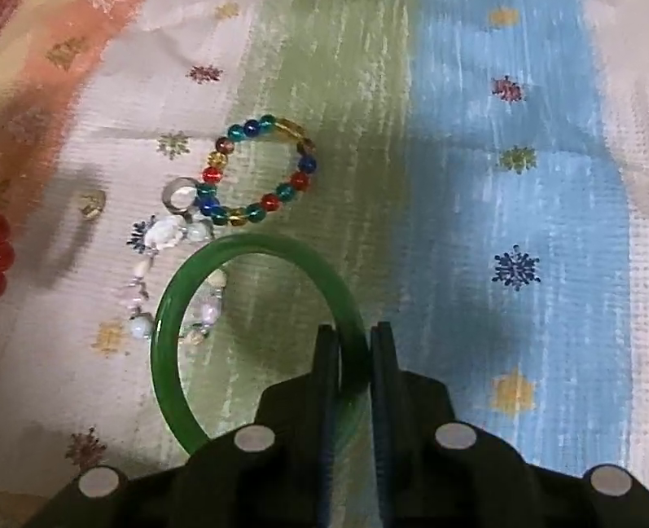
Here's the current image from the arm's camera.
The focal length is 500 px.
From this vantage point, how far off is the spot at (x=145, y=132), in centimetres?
The spot at (x=145, y=132) sits about 28.7 cm away.

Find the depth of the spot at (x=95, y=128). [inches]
The depth is 11.6 in.

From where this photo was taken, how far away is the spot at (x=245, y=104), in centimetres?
About 28.6 cm from the camera.

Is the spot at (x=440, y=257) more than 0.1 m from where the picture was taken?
yep

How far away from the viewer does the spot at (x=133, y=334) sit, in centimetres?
Roughly 23.1 cm.

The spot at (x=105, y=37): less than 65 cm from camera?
yep

